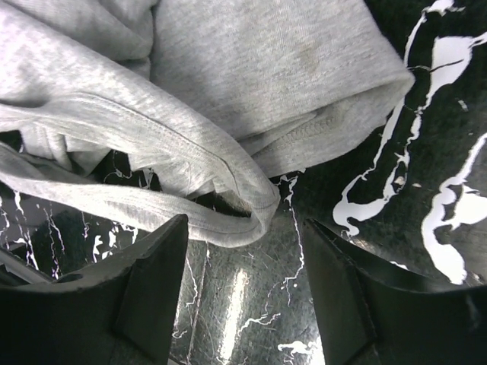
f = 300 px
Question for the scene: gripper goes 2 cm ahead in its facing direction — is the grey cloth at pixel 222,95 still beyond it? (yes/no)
Yes
